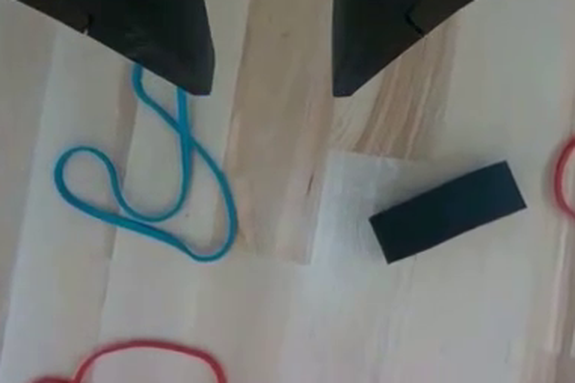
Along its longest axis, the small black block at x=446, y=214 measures 5.4 centimetres.
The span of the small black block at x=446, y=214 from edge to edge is 1.9 centimetres.
